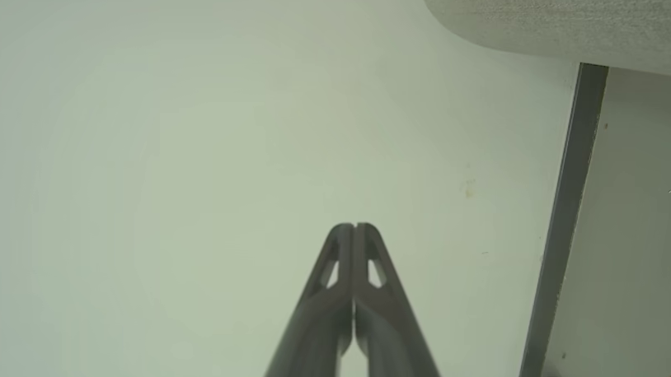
Which is farther away in this picture, pixel (76,362) or pixel (185,98)?
pixel (76,362)
Pixel (321,35) or pixel (487,166): which one is nearer the camera?
pixel (321,35)
distance from camera to pixel (170,299)? Use mm. Leave out the unit.
674
How much distance separates the camera from pixel (670,277)? Use mm. Leave out the unit.
519
Between pixel (321,35) and pixel (170,299), how far is it? Use mm. Leave out the unit.
470
Depth reading at pixel (132,79)? Use mm. Leave out the unit.
549
